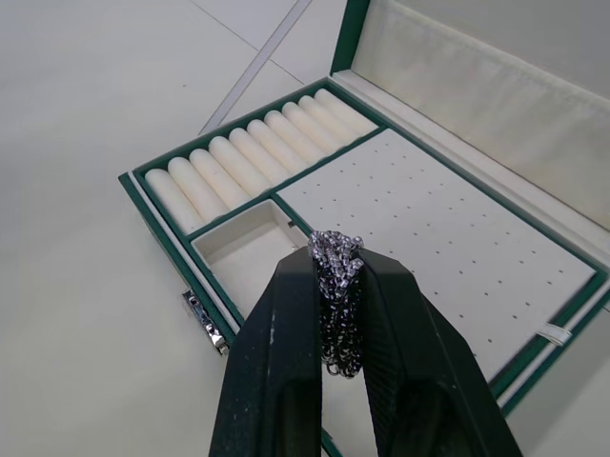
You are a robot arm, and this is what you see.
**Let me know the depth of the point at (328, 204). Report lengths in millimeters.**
The camera is 203 millimeters from the point at (328, 204).

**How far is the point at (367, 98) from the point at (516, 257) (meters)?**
It comes to 0.144 meters.

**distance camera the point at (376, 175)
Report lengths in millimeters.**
Somewhere near 214 millimeters.

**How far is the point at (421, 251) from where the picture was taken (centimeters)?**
About 18.3 centimeters from the camera.

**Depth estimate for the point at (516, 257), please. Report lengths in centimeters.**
Looks like 17.8 centimeters.

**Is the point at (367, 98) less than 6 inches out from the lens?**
Nope.

